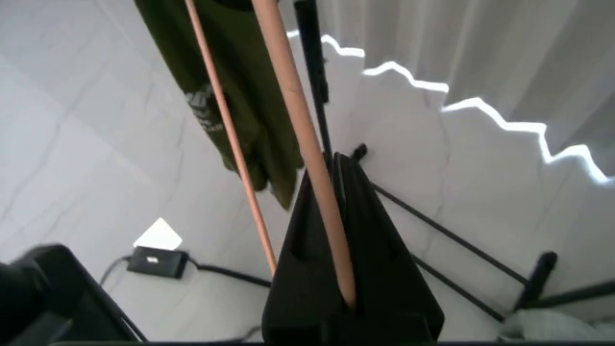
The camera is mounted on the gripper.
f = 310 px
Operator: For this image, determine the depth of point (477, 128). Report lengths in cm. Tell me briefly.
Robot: Depth: 126.3 cm.
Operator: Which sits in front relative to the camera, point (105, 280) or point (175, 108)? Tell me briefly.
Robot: Closer: point (105, 280)
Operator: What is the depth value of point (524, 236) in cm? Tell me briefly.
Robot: 103.4 cm from the camera.
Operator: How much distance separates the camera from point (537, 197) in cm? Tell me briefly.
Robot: Somewhere near 109.0 cm.
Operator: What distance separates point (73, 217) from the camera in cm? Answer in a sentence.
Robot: Its depth is about 132.4 cm.
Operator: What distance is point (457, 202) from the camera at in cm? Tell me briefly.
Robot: Estimated at 113.0 cm.
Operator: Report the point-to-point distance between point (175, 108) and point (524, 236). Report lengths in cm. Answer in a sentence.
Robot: I'd say 161.7 cm.
